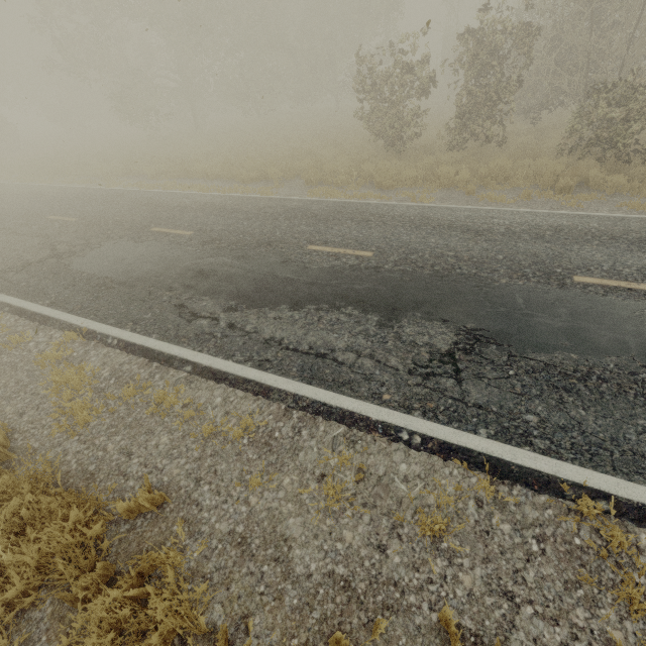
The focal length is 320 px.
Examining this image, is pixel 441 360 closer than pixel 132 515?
No

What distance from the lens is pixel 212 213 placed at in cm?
984

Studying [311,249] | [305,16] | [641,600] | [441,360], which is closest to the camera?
[641,600]

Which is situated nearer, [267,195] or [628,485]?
[628,485]

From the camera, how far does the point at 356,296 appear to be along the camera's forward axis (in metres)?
5.57

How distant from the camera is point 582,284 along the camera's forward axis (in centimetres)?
523

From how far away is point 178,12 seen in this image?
24297 mm

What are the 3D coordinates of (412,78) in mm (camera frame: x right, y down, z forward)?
(3224, -8833, 11656)

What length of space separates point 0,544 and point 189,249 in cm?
620

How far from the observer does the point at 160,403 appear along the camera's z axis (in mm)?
4395

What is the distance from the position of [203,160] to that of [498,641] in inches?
755

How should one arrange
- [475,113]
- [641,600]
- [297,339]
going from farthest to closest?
[475,113] → [297,339] → [641,600]

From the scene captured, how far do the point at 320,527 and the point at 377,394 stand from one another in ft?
5.15

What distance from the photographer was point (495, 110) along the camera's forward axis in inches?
469

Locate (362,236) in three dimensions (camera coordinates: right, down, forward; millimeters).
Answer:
(924, -2000, 7484)

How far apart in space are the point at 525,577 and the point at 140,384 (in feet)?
16.1

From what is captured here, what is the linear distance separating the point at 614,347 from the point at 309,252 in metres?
5.29

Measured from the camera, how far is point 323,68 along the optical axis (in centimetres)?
2616

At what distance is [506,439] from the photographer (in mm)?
3377

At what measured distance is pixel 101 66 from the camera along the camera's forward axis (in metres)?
20.5

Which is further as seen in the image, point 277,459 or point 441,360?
point 441,360
